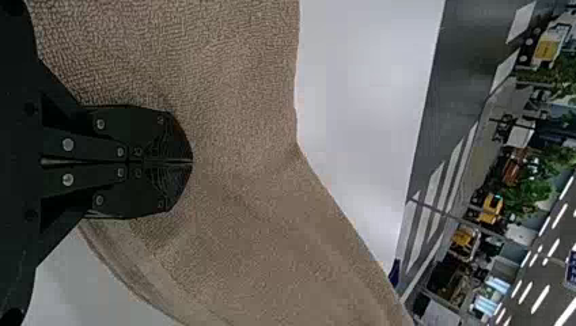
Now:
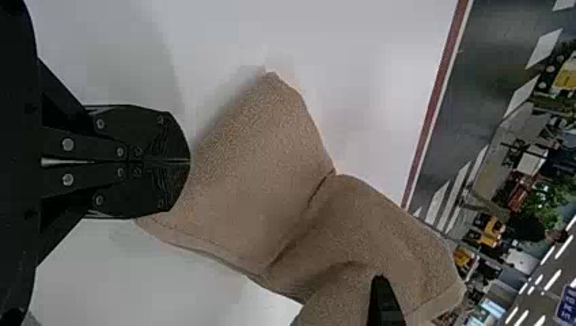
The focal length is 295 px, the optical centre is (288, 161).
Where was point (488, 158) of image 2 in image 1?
[478, 135]
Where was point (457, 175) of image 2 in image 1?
[450, 156]
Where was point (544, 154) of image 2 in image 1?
[532, 125]
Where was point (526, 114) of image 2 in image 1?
[510, 89]
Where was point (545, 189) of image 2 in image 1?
[536, 161]
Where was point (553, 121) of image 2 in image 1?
[536, 94]
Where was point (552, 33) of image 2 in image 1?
[527, 5]
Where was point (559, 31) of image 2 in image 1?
[533, 4]
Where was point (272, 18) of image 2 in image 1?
out of view
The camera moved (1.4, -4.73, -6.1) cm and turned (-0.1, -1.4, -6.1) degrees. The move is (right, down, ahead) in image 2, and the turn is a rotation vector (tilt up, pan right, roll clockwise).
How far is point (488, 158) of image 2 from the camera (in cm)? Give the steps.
Same point in image 1: (478, 135)
Lens distortion: small
With the camera's turn undone = (478, 135) rotated by (0.1, 1.4, 6.1) degrees = (490, 155)
Parallax in y = 155 - 158 = -3 px, too small to triangulate
Depth by eye: about 591.1 cm
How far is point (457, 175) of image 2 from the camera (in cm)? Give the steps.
Same point in image 1: (450, 156)
Lens distortion: small
With the camera's turn undone = (450, 156) rotated by (0.1, 1.4, 6.1) degrees = (459, 173)
Parallax in x = 459 - 457 = 2 px, too small to triangulate
Depth by eye: about 482.6 cm
